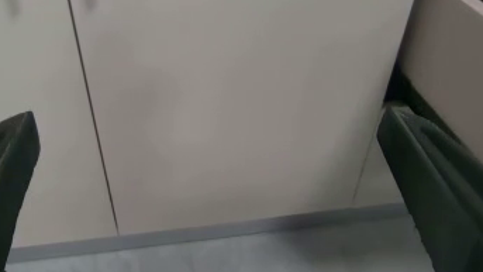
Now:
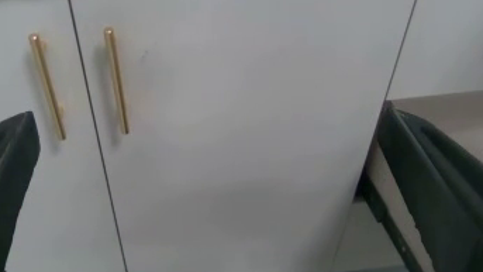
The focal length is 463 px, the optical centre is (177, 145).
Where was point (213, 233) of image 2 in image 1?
[213, 147]
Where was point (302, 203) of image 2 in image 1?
[320, 109]
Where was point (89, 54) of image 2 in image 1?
out of view
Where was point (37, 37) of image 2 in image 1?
out of view
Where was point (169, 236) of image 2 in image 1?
[161, 149]
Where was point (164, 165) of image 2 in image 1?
[152, 42]
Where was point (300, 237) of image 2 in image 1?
[317, 158]
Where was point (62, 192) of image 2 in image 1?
[27, 76]
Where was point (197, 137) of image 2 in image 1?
[194, 0]
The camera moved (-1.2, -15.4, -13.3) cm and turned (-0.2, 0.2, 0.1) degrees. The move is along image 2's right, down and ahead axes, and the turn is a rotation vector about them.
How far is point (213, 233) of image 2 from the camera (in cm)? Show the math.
Match in image 1: (213, 147)
Lens distortion: small
With the camera's turn undone = (213, 147) rotated by (0.2, -0.2, -0.1) degrees = (211, 145)
Disparity in y = 145 - 233 = -88 px
Pixels from centre = 145 - 145 = 0 px
Depth = (focal length * move down - pixels from centre * move ahead) / disparity = (463 * (-15.4) - 0 * (-13.3)) / (-88) = (-7130.2 - 0) / (-88) = -7130.2 / (-88) = 81.0 cm
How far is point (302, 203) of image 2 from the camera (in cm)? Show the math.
Match in image 1: (320, 109)
Lens distortion: small
With the camera's turn undone = (320, 109) rotated by (0.2, -0.2, -0.1) degrees = (318, 107)
Disparity in y = 107 - 203 = -96 px
Pixels from centre = 107 - 145 = -38 px
Depth = (focal length * move down - pixels from centre * move ahead) / disparity = (463 * (-15.4) - (-38) * (-13.3)) / (-96) = (-7130.2 - 505.4) / (-96) = -7635.6 / (-96) = 79.5 cm
